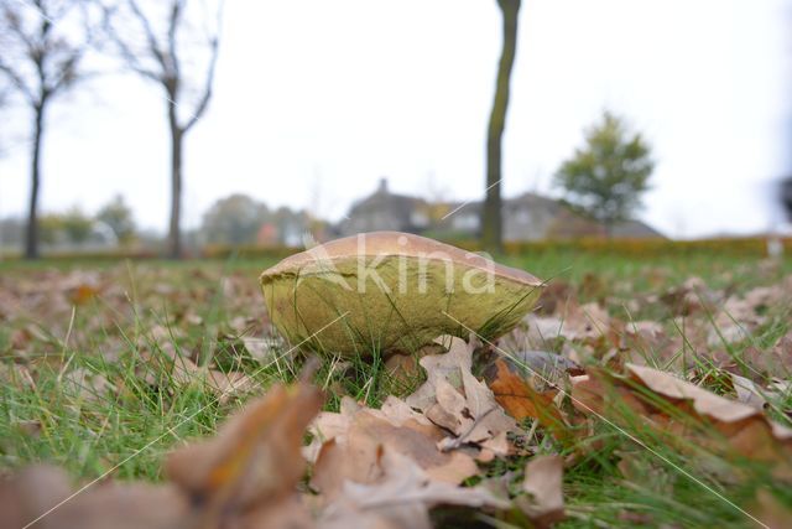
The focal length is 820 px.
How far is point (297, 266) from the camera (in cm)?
39.9
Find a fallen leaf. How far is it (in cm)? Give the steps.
Pixel: (693, 406)
Edge pixels: (579, 379), (790, 449)
Size in pixels = sqrt((790 - 579)^2 + (449 - 379)^2) = 222 px
Real size ≈ 9.4 cm
Distance = focal length * real size / size in pixels = 820 * 9.4 / 222 = 34.7 cm
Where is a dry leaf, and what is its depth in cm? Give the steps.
Pixel: (376, 437)
Edge pixels: (322, 445), (472, 459)
Size in pixels = sqrt((472 - 322)^2 + (459 - 445)^2) = 151 px
Real size ≈ 6.7 cm
Distance = focal length * real size / size in pixels = 820 * 6.7 / 151 = 36.4 cm
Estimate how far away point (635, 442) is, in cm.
35.6
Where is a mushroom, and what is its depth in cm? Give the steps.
Pixel: (392, 294)
Edge pixels: (264, 296), (538, 291)
Size in pixels = sqrt((538 - 264)^2 + (296 - 291)^2) = 274 px
Real size ≈ 13.6 cm
Distance = focal length * real size / size in pixels = 820 * 13.6 / 274 = 40.7 cm
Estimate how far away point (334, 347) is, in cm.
42.3
